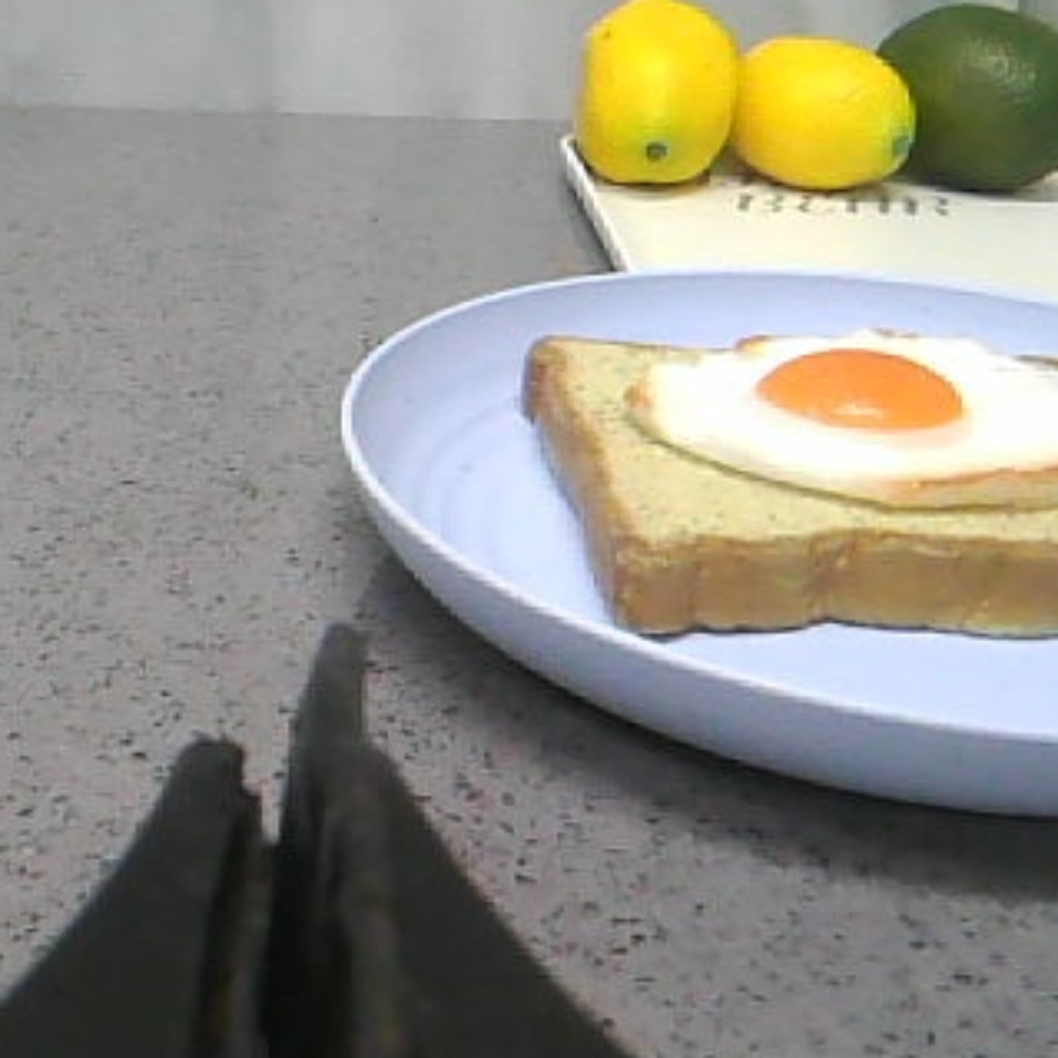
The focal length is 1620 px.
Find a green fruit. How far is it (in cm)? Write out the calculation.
Position in the image: (1003, 87)
Opposite edges: (971, 3), (1012, 191)
Apparent span = sqrt((1012 - 971)^2 + (191 - 3)^2) = 192 px
Physical span: about 7.4 cm
Distance from the camera = focal length * physical span / apparent span = 1620 * 7.4 / 192 = 62.4 cm
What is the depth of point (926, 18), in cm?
63.9
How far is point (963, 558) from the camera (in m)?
0.30
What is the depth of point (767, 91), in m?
0.62
